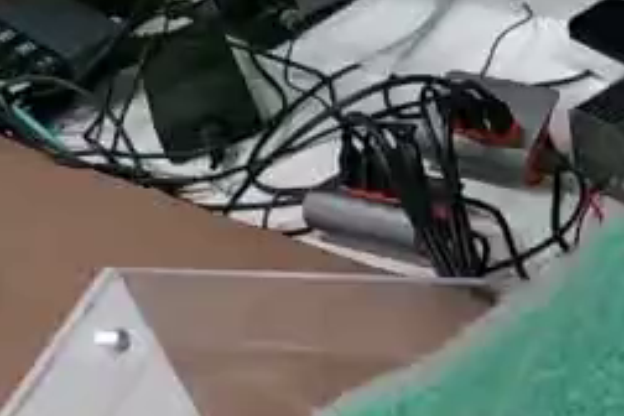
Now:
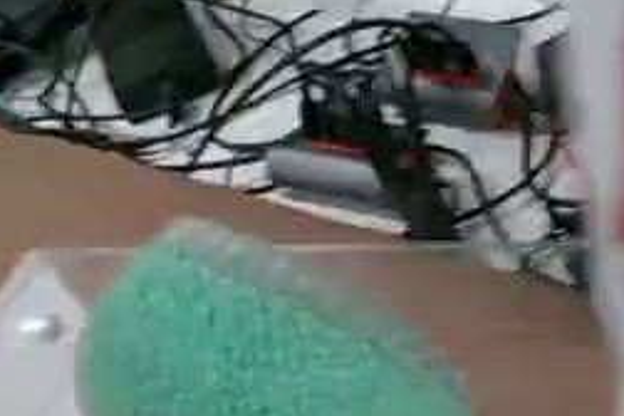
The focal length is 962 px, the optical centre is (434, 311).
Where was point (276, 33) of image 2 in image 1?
[317, 84]
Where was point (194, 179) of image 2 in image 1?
[232, 219]
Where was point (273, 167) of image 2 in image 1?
[310, 211]
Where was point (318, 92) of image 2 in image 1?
[358, 142]
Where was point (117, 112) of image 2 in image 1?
[160, 151]
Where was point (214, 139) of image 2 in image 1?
[254, 182]
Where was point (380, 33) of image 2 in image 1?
[420, 89]
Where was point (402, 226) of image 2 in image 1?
[433, 273]
